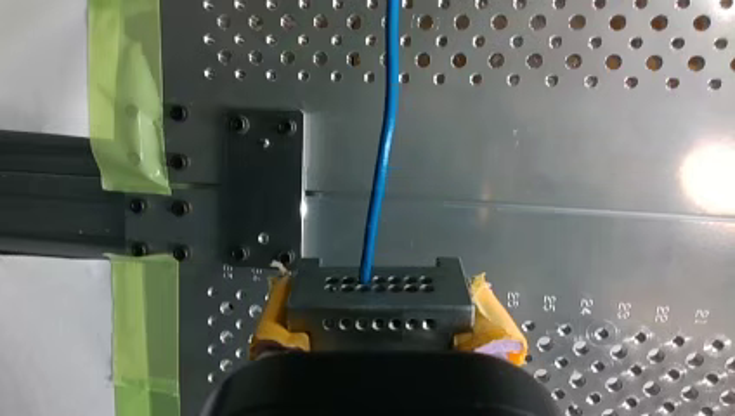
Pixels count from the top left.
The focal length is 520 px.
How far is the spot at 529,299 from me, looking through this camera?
About 303 mm.

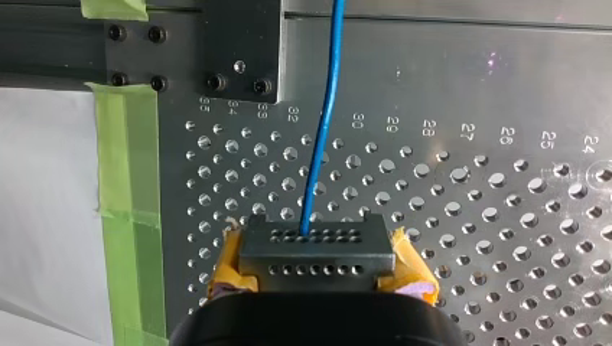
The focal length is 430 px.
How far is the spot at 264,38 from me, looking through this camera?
About 251 mm.

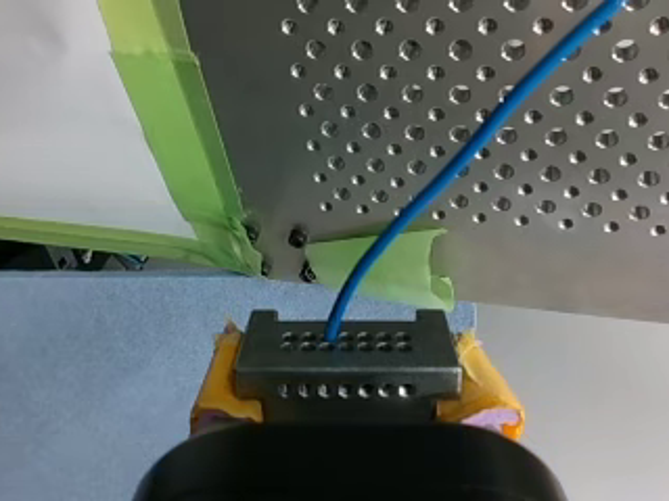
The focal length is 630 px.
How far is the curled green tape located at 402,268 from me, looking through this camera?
About 347 mm.

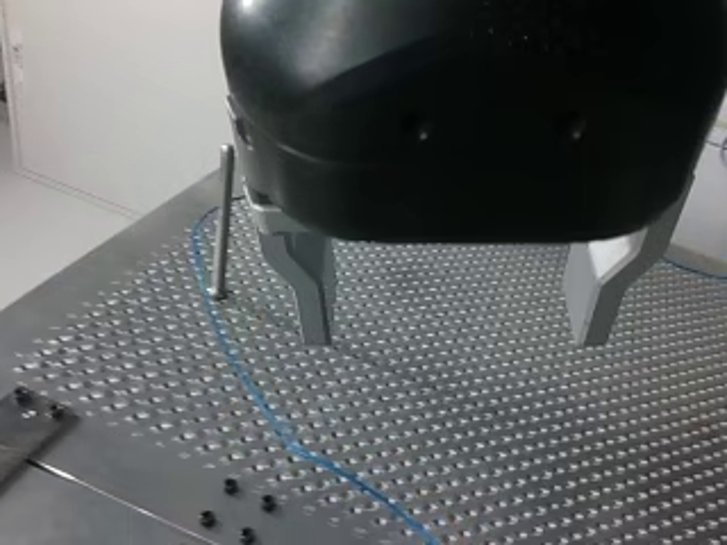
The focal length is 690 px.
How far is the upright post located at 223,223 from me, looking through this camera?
About 633 mm.

